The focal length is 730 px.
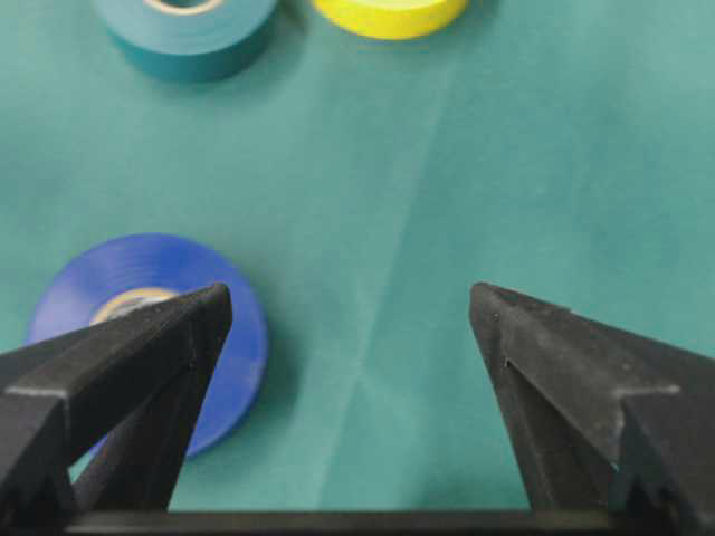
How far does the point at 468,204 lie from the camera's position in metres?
0.271

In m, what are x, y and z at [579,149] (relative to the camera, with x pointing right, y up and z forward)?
(0.087, 0.050, 0.281)

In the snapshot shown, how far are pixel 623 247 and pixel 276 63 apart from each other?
150 millimetres

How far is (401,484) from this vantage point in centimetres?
24.0

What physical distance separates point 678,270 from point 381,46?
14.2 centimetres

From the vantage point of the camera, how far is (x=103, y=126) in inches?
10.61

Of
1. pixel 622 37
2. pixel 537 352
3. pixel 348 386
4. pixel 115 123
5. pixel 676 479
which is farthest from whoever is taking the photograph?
pixel 622 37

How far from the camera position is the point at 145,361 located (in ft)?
0.363

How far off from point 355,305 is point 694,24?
0.616 ft

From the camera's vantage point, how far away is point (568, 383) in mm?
101

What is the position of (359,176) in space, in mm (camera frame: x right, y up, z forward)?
(2, 38, 271)

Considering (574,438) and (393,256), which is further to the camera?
(393,256)

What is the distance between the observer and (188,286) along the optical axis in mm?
236

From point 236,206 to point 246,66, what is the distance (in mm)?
58

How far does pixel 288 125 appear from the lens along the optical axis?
27.5 cm

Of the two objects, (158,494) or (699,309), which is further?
(699,309)

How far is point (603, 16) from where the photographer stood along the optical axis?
300mm

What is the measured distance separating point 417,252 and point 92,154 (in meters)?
0.124

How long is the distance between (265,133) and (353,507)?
138mm

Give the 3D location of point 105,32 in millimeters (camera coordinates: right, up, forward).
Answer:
(-96, 95, 281)

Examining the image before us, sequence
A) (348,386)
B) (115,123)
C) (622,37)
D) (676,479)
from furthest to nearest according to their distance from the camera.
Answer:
1. (622,37)
2. (115,123)
3. (348,386)
4. (676,479)

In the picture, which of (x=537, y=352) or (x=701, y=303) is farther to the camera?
(x=701, y=303)

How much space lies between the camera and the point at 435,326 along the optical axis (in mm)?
256
